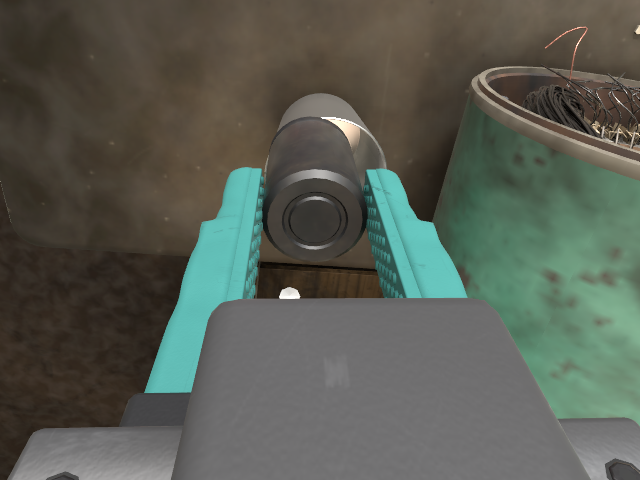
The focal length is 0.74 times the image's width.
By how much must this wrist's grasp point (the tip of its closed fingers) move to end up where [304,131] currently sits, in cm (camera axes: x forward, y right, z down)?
(1.0, -0.4, -2.3)

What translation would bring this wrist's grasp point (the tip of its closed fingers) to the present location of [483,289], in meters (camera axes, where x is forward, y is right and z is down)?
(0.055, 0.079, 0.041)

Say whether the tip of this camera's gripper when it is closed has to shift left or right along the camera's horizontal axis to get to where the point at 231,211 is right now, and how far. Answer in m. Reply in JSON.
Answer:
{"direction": "left", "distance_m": 0.023}

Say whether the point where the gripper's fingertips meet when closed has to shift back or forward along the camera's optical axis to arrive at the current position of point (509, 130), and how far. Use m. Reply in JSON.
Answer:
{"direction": "forward", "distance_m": 0.031}

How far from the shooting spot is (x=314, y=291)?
40.49 inches

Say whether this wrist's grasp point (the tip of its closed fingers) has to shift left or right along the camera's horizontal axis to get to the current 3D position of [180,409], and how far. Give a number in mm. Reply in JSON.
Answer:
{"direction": "left", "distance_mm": 19}

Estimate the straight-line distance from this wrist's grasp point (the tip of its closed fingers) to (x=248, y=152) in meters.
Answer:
0.172

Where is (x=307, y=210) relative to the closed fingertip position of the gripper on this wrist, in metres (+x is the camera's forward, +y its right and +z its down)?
(-0.015, -0.002, 0.008)

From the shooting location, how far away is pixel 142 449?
2.33 inches

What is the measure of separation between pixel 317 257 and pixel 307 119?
0.199 ft

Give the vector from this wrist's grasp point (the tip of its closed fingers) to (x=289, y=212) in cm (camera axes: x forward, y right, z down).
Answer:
(-1.4, -0.8, 0.9)

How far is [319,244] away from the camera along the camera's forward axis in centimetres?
16.1

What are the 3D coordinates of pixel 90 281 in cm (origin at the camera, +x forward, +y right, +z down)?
(128.5, -61.9, 11.2)

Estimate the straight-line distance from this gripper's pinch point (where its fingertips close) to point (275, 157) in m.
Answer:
0.019

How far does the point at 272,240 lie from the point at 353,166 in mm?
40

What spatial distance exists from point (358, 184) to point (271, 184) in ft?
0.094

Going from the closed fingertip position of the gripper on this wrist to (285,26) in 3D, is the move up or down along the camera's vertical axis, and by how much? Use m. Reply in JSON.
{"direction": "up", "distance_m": 0.111}

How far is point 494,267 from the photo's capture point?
0.215 meters

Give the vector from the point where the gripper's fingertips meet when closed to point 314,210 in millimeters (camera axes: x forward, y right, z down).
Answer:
(-15, 0, 8)

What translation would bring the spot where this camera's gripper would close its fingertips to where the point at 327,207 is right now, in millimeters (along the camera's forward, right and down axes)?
(-15, 5, 7)
